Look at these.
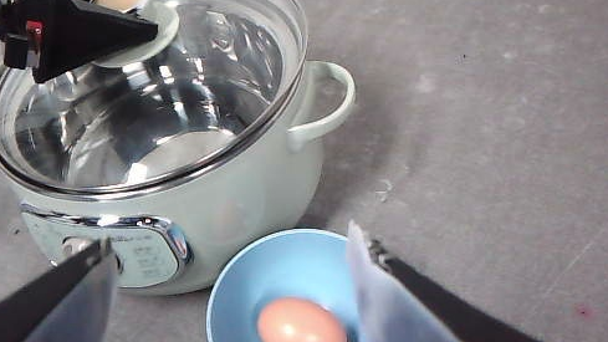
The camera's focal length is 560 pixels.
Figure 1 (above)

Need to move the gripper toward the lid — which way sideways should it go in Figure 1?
Left.
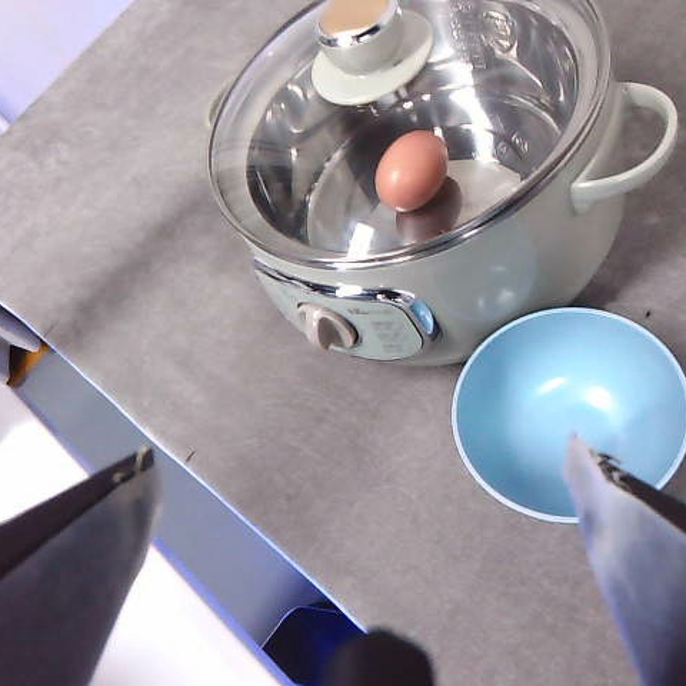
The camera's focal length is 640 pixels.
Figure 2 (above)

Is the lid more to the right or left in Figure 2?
Right.
